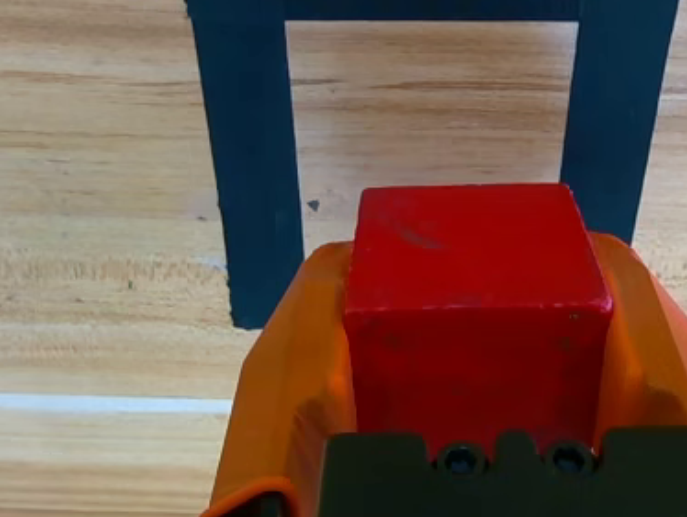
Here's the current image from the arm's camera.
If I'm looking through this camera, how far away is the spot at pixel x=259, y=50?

~15.7 centimetres

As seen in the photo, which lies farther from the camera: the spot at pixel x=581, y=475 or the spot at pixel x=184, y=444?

the spot at pixel x=184, y=444

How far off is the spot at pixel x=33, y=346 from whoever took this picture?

~21.1 centimetres

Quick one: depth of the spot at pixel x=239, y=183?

~17.6 centimetres

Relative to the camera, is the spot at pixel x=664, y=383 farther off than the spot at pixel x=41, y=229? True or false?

false

